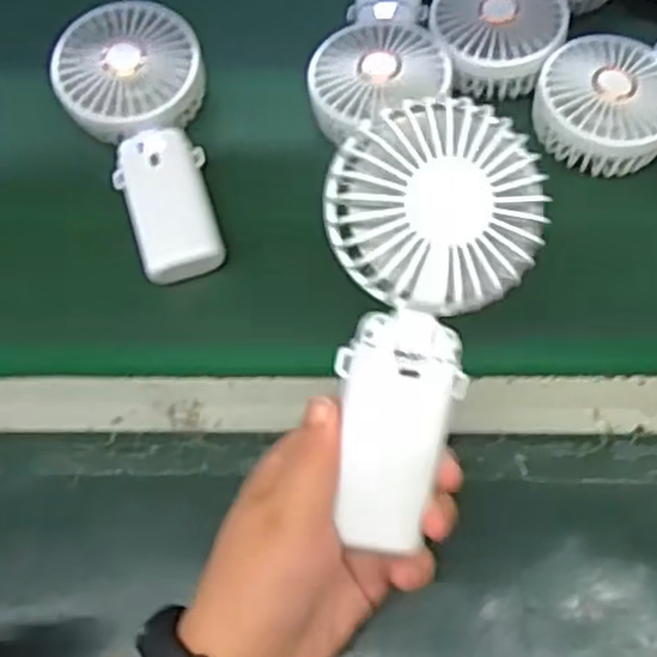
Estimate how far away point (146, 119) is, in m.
0.48
